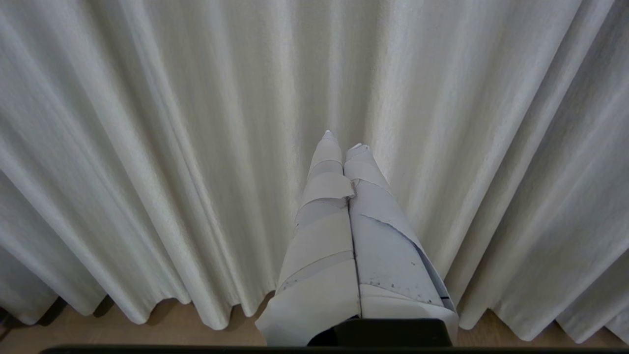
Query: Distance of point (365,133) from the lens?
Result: Depth: 0.668 m.
